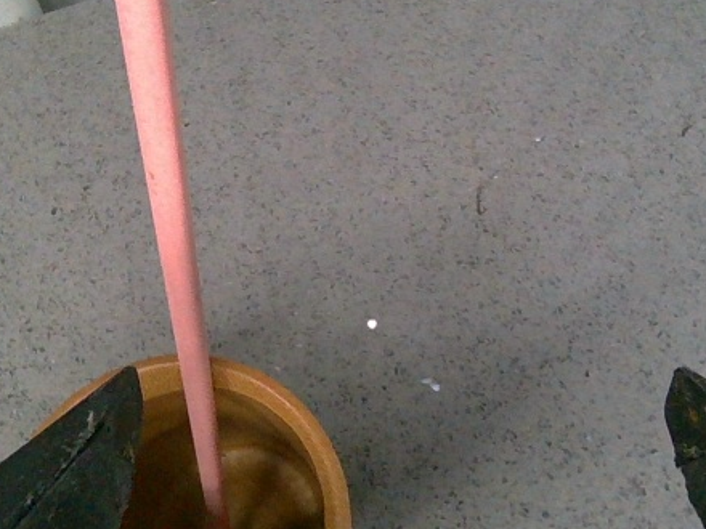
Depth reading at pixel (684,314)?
approximately 30.5cm
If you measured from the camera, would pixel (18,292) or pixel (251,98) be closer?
pixel (18,292)
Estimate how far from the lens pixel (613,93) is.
approximately 35.6cm
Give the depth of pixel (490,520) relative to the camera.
approximately 26.7cm
